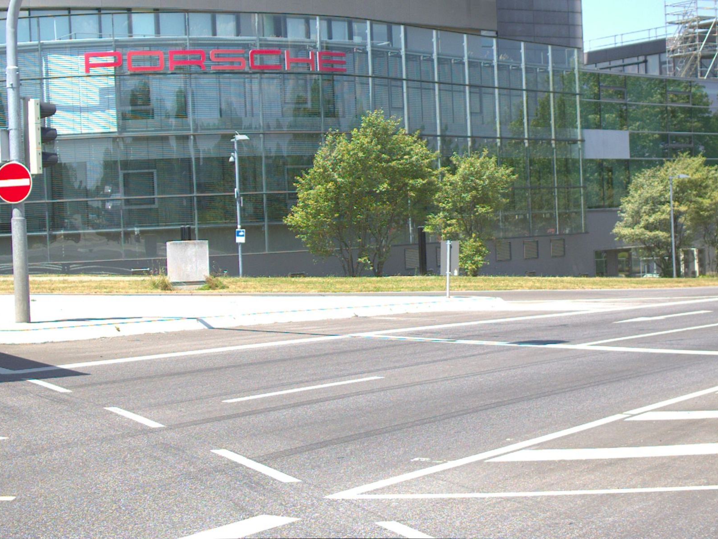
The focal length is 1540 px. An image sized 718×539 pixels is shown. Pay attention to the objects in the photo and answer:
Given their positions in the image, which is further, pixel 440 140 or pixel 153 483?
pixel 440 140

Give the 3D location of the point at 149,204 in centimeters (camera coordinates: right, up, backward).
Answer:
(-753, 233, -5510)

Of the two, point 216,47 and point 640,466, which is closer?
point 640,466

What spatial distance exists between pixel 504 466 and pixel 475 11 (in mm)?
67366

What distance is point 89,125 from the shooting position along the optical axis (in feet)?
179

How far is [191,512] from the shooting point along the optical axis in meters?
8.84

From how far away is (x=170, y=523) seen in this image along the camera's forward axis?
8433 mm

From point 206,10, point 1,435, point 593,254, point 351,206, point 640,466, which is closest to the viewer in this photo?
point 640,466

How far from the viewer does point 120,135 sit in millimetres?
54061

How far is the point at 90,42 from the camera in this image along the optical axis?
2137 inches

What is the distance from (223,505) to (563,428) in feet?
14.8

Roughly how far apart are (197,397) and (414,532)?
6.82 meters

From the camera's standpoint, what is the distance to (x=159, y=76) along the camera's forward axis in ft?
179

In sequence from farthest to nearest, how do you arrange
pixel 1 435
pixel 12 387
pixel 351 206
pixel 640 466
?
pixel 351 206
pixel 12 387
pixel 1 435
pixel 640 466

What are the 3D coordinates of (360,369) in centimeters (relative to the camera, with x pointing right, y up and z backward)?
(1, -116, -1809)

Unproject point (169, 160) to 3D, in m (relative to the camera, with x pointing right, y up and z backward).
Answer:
(-6.82, 3.90, -55.21)

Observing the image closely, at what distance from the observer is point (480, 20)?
76912 mm

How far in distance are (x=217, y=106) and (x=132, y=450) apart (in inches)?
1770

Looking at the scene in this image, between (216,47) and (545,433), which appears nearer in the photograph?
(545,433)

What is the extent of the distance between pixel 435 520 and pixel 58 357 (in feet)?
36.9

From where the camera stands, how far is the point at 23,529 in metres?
8.32

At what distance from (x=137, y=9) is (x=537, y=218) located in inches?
789

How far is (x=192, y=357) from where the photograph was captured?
19.2 m
